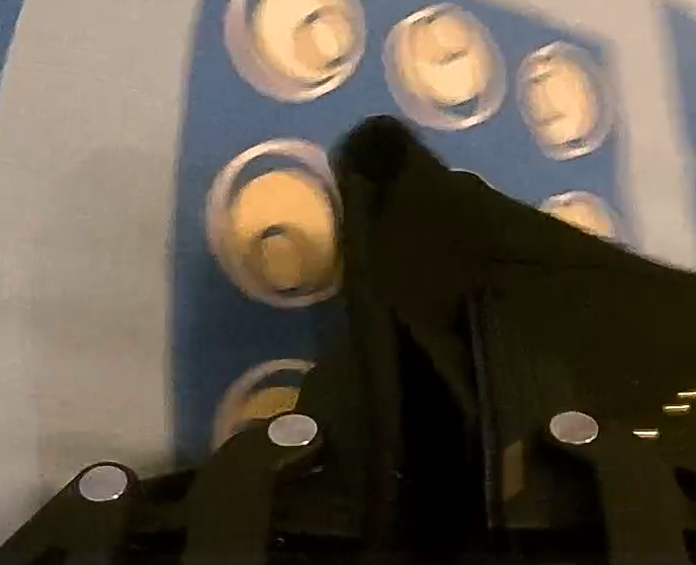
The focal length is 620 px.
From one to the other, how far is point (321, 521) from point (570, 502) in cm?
3.1

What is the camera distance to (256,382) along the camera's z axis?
0.128 meters

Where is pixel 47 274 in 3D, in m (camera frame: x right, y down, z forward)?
(-0.059, 0.001, 0.111)

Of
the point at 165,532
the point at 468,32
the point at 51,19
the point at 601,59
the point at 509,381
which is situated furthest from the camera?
the point at 601,59

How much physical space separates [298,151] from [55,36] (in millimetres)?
62

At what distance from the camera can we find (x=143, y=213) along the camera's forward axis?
12.2 centimetres

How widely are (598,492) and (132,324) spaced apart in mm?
89

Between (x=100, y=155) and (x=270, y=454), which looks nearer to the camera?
(x=270, y=454)

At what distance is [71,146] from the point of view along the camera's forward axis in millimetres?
116

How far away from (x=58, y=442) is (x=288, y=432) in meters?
0.054

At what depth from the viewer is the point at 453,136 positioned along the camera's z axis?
162 mm

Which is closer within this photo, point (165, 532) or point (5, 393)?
point (165, 532)

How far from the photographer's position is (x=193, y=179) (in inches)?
5.04

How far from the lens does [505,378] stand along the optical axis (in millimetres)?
93

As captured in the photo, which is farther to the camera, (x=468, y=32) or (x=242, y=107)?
(x=468, y=32)

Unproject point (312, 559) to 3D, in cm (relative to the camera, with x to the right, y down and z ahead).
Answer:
(-0.5, 3.4, 7.0)

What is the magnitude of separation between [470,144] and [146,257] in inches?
3.62

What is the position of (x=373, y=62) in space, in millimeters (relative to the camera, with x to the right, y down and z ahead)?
(6, -57, 153)

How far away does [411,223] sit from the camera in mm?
134

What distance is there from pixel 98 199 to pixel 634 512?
10.8 cm

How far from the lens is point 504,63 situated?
6.90 inches

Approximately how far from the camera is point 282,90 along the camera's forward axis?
140 millimetres

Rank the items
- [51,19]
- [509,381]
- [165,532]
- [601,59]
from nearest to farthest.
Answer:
1. [165,532]
2. [509,381]
3. [51,19]
4. [601,59]
